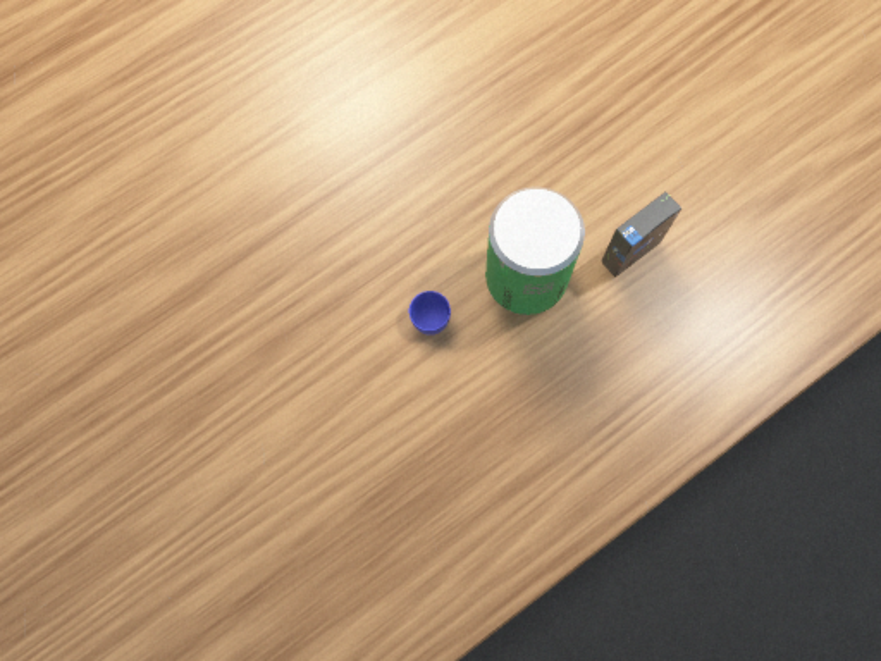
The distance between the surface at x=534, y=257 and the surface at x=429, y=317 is 13.7 centimetres.
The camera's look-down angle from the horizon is 74 deg.
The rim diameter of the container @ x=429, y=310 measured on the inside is 3.4 centimetres.
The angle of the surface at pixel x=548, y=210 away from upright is 90 deg.
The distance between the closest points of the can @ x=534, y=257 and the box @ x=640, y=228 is 3.1 centimetres.
